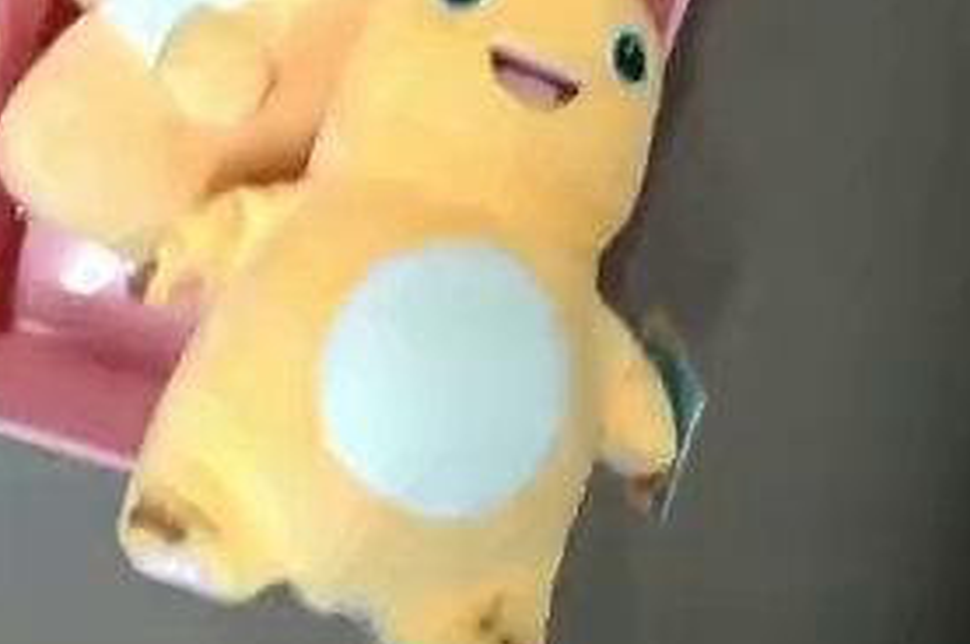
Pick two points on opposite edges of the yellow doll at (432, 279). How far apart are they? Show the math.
True span ≈ 16.1 cm
Edges: (217, 200), (650, 360)
Apparent span = √((650 - 217)² + (360 - 200)²) = 462 px
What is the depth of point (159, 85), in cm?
47.5
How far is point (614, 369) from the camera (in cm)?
46.3
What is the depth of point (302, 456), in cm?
40.6
